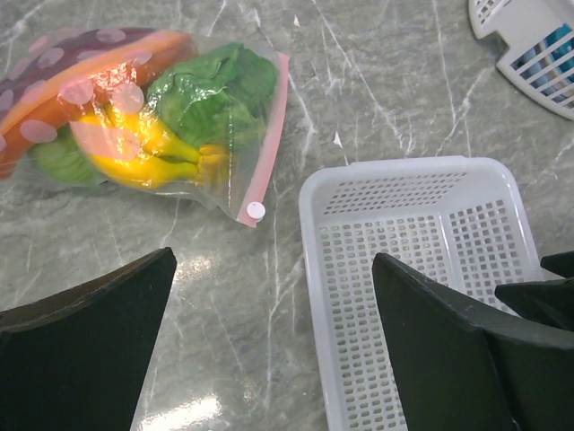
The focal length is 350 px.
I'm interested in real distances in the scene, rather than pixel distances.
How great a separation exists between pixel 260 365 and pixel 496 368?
0.39m

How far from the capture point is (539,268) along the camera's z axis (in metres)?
0.39

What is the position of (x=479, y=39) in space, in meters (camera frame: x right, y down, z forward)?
(0.327, -0.300, 0.586)

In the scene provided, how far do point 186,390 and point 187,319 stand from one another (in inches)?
3.06

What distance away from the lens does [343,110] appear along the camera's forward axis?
508mm

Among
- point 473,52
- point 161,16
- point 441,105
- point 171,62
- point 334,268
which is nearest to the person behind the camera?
point 171,62

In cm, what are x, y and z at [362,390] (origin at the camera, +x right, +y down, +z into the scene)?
(9.5, 21.3, 43.2)

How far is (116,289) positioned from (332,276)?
373 millimetres

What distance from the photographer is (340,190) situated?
398mm

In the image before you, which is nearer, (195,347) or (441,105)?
(195,347)

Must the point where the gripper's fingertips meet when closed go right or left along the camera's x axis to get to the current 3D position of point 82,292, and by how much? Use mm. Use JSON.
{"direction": "left", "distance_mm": 50}

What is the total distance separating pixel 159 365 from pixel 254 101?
1.003ft

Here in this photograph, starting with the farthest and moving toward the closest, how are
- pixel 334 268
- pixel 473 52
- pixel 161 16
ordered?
pixel 473 52, pixel 161 16, pixel 334 268

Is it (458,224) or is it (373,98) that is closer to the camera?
(458,224)

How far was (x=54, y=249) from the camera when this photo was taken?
39.9 cm

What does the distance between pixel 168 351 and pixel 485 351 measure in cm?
39.6

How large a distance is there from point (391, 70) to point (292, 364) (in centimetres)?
44.8

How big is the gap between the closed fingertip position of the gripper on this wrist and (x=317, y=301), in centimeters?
20.0

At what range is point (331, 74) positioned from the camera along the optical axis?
51.7cm

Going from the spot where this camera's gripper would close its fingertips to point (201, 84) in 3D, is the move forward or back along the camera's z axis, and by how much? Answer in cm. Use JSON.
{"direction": "forward", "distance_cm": 15.3}

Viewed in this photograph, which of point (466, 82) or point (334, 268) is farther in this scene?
point (466, 82)

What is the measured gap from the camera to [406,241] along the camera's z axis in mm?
483

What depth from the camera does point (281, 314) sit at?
0.43m

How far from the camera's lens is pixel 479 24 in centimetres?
56.3

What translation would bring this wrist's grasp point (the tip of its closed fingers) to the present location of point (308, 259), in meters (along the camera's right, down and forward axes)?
(0.029, 0.023, 0.195)

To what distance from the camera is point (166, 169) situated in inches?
13.14

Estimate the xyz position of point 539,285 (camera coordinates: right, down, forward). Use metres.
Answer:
(0.223, 0.060, 0.305)
